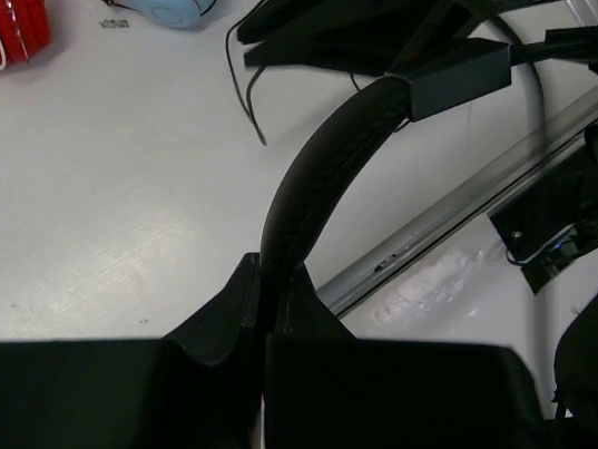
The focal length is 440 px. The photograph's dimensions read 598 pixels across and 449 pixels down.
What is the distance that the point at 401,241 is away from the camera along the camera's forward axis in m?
0.544

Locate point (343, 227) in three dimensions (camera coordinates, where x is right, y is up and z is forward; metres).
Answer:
(0.054, -0.004, 0.530)

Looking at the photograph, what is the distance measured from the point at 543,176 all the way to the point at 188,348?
603 millimetres

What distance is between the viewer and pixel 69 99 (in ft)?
1.561

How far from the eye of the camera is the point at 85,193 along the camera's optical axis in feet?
1.552

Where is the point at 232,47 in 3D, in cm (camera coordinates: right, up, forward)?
(-8.0, 21.1, 51.6)

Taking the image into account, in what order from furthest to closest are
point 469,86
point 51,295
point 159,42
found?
1. point 159,42
2. point 51,295
3. point 469,86

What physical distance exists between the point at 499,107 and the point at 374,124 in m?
0.559

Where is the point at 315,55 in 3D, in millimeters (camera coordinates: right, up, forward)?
(8, 85, 217)

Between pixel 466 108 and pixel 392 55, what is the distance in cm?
40.9

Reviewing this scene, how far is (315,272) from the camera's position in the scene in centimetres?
52.0

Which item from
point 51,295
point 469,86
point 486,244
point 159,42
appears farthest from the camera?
point 486,244

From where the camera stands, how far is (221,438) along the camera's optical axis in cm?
6.2

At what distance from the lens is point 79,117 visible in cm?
47.7

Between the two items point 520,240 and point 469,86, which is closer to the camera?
point 469,86

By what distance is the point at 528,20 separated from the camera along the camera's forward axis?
601 millimetres

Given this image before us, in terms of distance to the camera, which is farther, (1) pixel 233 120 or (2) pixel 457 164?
(2) pixel 457 164

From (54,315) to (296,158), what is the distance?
44.7 cm

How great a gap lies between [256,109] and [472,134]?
0.285 meters

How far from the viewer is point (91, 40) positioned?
1.589 ft

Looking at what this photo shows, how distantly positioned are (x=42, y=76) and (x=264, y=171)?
265 millimetres

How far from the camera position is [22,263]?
1.496 ft

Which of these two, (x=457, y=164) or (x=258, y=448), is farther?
(x=457, y=164)
